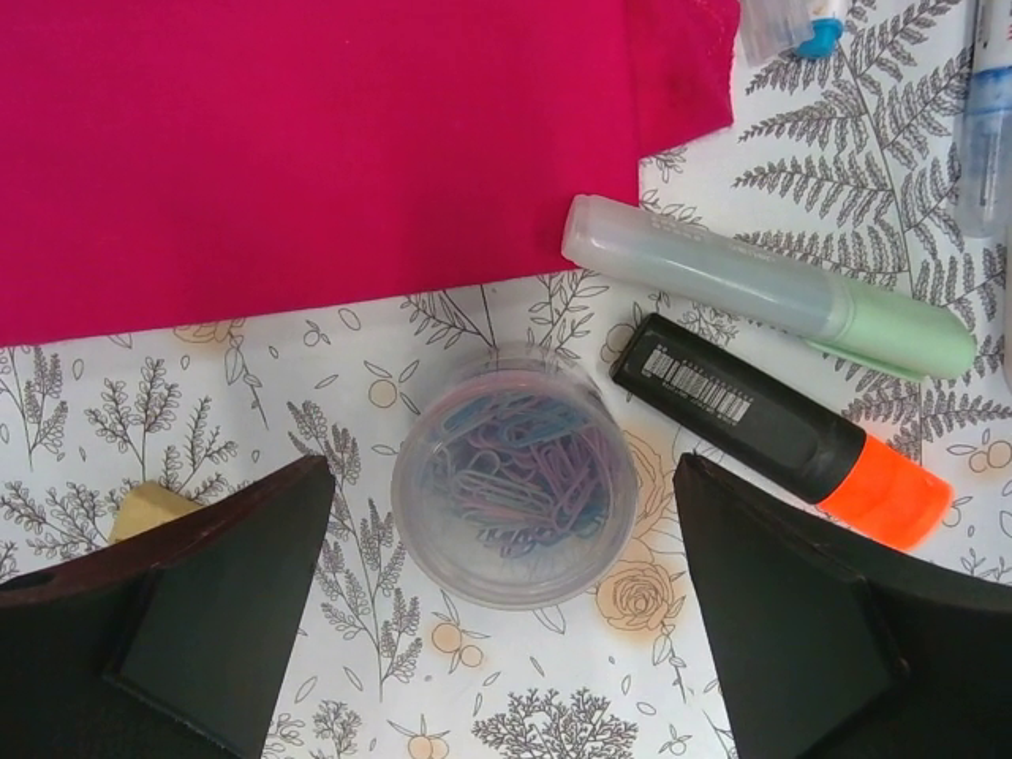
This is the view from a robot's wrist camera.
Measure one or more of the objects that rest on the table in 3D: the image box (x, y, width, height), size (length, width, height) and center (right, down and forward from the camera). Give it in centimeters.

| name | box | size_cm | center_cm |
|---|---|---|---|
| light green highlighter | [563, 196, 413, 185] | [11.6, 2.1, 2.9] | [7.2, -2.5, 17.3] |

